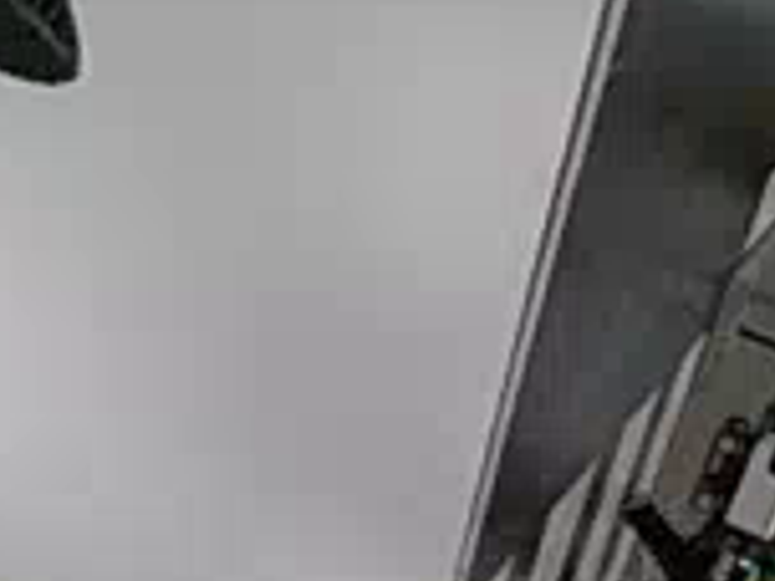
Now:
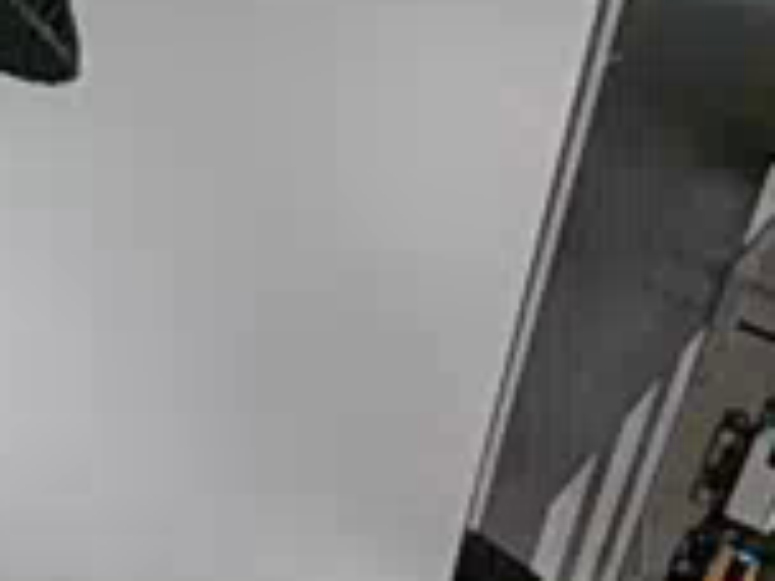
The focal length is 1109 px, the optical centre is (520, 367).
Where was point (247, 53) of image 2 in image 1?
[248, 55]
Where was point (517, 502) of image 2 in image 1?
[518, 507]
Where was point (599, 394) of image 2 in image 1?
[599, 400]
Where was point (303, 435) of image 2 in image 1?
[303, 438]
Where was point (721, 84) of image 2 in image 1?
[721, 90]
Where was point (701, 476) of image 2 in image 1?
[701, 483]
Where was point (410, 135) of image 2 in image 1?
[411, 137]
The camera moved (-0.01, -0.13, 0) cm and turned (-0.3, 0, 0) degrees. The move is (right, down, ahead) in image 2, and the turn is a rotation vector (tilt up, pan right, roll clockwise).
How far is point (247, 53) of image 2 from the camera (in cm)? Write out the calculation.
Same point in image 1: (248, 55)
Lens distortion: small
With the camera's turn undone = (248, 55) rotated by (0.3, 0, 0) degrees = (248, 49)
Parallax in y = 49 - 53 = -4 px, too small to triangulate
Depth ≈ 31.3 cm
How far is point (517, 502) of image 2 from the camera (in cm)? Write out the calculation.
Same point in image 1: (518, 507)
Lens distortion: small
With the camera's turn undone = (518, 507) rotated by (0.3, 0, 0) degrees = (518, 501)
Parallax in x = 518 - 517 = 1 px, too small to triangulate
Depth ≈ 433.3 cm
